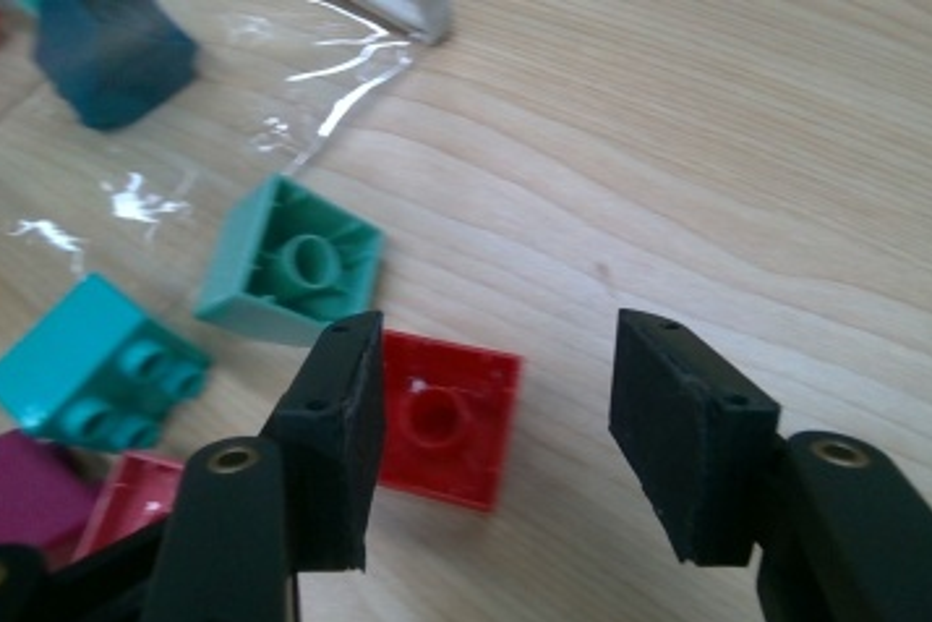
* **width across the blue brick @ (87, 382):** 35 millimetres
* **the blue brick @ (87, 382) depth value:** 115 millimetres
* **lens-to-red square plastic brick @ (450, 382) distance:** 118 millimetres
